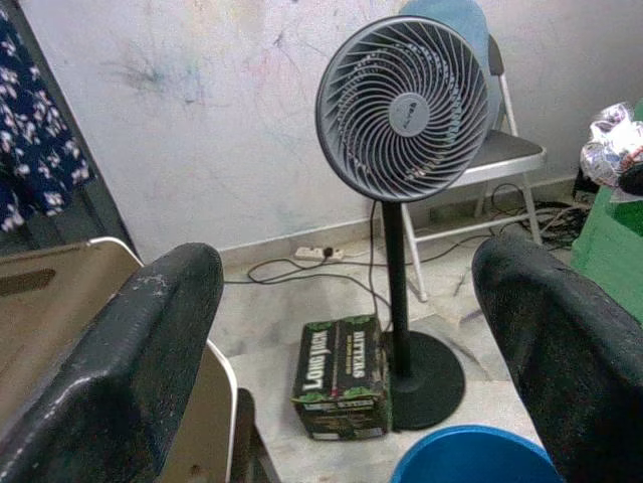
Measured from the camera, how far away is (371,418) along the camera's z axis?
2.766 feet

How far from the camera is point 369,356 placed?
0.883 metres

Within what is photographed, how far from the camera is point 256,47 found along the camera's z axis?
1.218 metres

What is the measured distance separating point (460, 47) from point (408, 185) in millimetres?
205

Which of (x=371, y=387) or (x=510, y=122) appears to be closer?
(x=371, y=387)

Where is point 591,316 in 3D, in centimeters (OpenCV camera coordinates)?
(4.2, 1.1, 6.4)

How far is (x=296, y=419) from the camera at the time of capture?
3.139ft

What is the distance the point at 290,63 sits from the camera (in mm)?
1252

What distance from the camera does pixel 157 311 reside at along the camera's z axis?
6.6cm

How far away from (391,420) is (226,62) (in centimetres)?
108.1

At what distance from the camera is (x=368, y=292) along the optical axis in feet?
4.216

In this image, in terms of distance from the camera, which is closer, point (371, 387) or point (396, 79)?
point (396, 79)

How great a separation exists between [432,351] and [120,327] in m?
1.047

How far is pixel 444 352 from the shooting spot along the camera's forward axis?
1021mm

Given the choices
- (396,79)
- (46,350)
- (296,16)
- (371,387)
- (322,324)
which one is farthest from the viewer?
(296,16)

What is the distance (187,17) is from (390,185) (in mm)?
919

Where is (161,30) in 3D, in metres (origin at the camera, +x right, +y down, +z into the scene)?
(-0.465, -0.611, 1.160)

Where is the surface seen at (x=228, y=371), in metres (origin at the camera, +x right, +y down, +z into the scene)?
(-0.098, 0.131, 0.420)

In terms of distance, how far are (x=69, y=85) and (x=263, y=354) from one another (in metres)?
0.962

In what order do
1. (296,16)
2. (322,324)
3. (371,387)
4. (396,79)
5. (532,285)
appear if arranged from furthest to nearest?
(296,16)
(322,324)
(371,387)
(396,79)
(532,285)

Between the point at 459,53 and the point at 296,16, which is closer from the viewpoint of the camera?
the point at 459,53

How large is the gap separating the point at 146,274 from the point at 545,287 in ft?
0.237

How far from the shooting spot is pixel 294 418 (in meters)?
0.959
